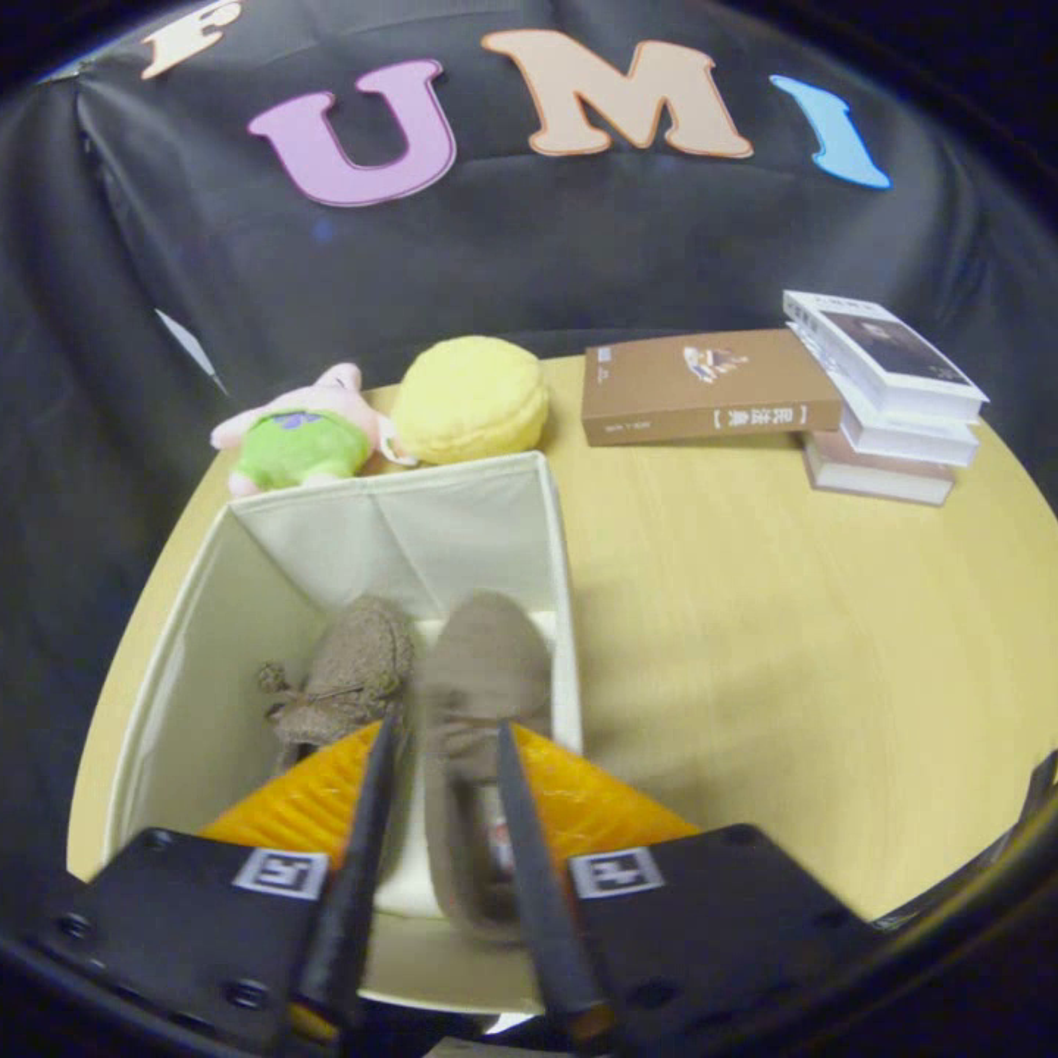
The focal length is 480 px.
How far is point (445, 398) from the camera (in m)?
0.428
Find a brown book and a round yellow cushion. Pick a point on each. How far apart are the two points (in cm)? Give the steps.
Brown book: pixel (726, 384), depth ~ 40.9 cm
Round yellow cushion: pixel (472, 391), depth ~ 42.5 cm
Gap across the image ~ 25.9 cm
Depth gap = 42.5 - 40.9 = 1.6 cm
Distance = sqrt(gap across the image**2 + depth gap**2) = sqrt(25.9**2 + 1.6**2) = 25.9 cm
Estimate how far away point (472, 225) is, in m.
0.572
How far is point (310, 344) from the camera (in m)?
0.762
